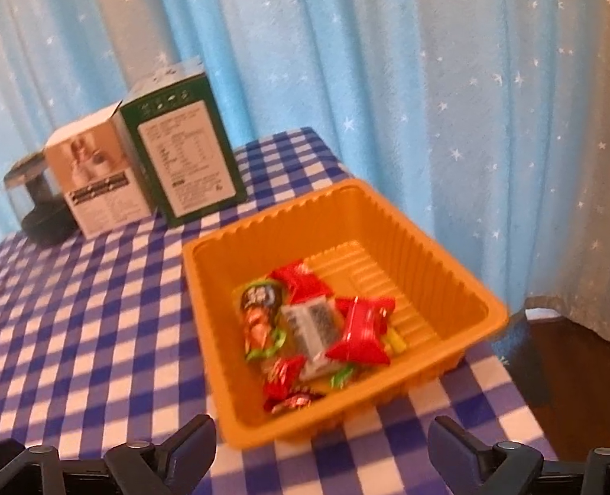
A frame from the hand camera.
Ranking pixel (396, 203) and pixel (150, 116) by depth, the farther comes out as pixel (396, 203).
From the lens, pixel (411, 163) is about 94.2cm away.
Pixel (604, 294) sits 107.5cm from the camera.
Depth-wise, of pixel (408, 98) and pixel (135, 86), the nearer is pixel (135, 86).
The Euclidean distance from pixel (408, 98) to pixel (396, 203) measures 25.5cm.
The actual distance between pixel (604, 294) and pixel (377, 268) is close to 100.6cm.
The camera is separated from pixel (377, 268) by 46.3cm.
